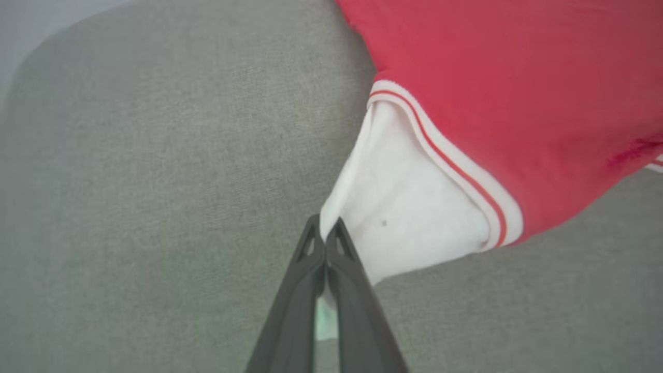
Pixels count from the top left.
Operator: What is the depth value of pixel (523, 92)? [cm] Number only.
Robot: 17.0
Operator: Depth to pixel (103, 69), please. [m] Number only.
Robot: 0.229
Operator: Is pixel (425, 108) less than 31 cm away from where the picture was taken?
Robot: yes
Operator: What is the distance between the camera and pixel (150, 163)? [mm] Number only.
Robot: 203
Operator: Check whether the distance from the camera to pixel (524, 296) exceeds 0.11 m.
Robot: yes
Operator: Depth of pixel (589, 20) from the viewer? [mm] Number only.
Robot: 187
